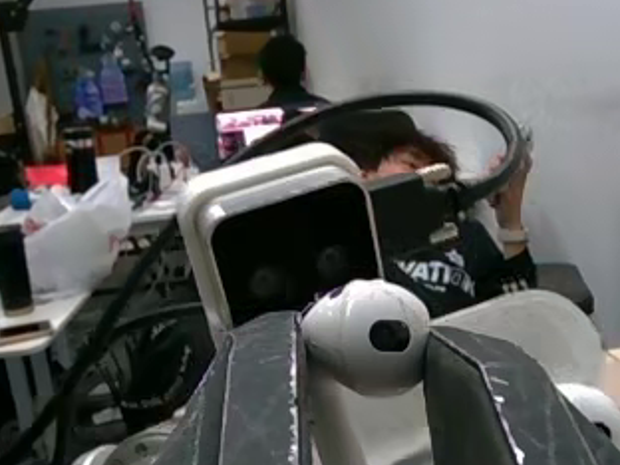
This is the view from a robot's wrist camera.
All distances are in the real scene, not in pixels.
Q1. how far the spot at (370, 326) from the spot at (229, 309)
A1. Around 0.095 m, point to point.

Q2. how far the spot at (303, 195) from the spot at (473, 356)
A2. Around 0.108 m, point to point.

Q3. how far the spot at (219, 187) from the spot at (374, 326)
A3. Around 0.097 m, point to point.

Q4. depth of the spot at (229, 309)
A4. It's roughly 0.190 m from the lens.

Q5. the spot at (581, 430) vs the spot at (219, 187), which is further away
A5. The spot at (219, 187).

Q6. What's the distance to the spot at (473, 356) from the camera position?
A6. Roughly 0.083 m.

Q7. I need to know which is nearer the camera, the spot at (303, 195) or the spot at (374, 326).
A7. Looks like the spot at (374, 326).

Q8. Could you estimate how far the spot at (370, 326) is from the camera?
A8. About 0.099 m from the camera.

